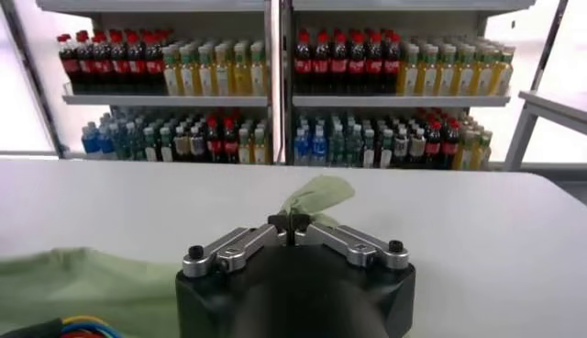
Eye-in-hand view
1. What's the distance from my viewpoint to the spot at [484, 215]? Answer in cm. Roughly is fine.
approximately 38 centimetres
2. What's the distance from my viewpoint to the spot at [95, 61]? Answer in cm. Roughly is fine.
approximately 122 centimetres
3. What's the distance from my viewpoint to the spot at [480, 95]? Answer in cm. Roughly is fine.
approximately 121 centimetres
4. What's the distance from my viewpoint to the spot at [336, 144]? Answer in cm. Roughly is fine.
approximately 131 centimetres
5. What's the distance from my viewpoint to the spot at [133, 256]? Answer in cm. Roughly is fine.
approximately 32 centimetres
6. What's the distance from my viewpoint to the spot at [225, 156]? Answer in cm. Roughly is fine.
approximately 139 centimetres
